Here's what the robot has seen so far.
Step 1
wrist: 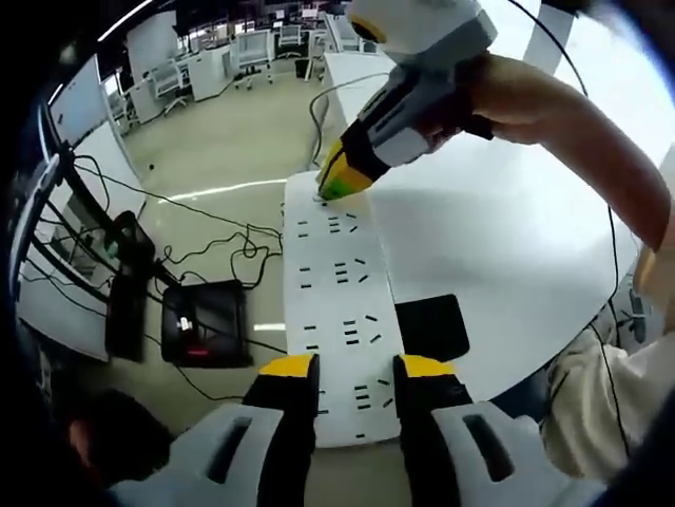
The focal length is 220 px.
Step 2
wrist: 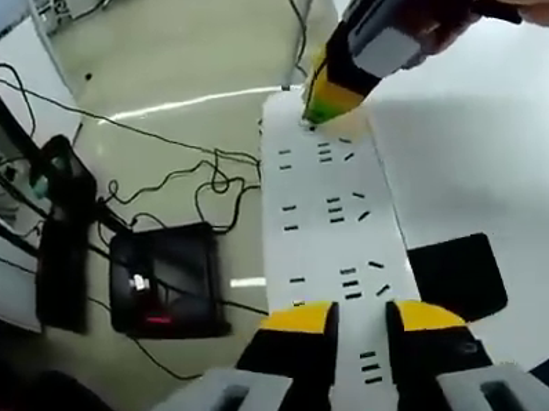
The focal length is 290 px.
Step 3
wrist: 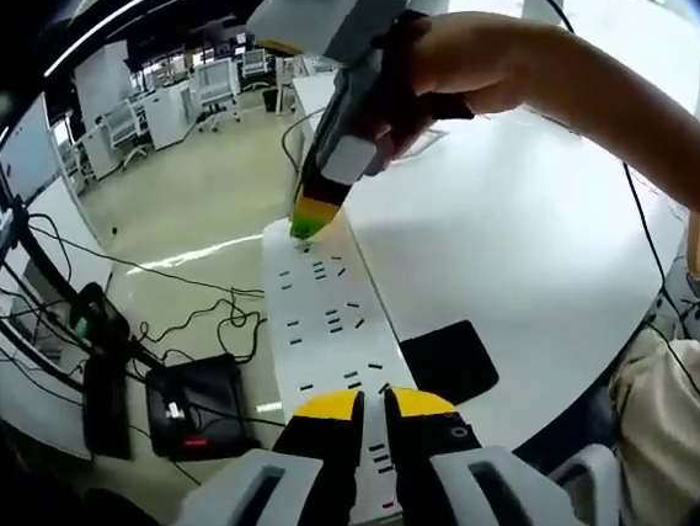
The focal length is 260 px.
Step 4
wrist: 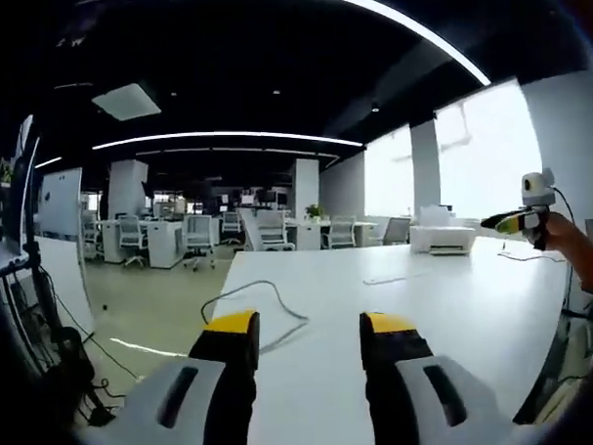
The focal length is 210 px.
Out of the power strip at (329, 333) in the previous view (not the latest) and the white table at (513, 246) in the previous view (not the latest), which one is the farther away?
The white table.

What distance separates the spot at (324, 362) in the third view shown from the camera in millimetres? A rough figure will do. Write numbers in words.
One hundred thirty-six millimetres.

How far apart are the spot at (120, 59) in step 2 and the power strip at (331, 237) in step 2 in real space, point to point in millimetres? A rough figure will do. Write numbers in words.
Two thousand one hundred seventy-three millimetres.

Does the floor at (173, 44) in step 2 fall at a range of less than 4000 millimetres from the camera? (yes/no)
Yes.

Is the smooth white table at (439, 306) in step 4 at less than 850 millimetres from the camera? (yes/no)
Yes.

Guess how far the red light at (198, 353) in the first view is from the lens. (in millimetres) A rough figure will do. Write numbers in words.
Six hundred sixty-five millimetres.

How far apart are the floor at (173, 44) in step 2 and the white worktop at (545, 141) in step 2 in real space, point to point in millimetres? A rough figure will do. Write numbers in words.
One thousand nine hundred ninety-nine millimetres.

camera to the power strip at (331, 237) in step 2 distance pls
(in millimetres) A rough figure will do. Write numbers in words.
One hundred forty-six millimetres.

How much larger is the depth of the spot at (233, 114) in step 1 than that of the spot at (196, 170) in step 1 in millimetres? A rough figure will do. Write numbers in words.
Four hundred eighty-six millimetres.

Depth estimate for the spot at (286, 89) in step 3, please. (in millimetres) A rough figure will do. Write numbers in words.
Two thousand eight hundred forty-three millimetres.

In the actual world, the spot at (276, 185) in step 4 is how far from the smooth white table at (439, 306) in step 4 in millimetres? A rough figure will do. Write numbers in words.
Five thousand eight hundred sixty-three millimetres.

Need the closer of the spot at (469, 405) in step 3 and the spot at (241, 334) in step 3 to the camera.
The spot at (469, 405) in step 3.

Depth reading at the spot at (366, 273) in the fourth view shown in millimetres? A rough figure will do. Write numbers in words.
Seven hundred twenty-seven millimetres.

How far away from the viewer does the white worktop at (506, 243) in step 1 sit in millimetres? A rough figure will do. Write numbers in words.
Two hundred nine millimetres.

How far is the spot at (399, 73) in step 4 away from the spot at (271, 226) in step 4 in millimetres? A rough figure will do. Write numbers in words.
Two thousand nine hundred thirty-two millimetres.

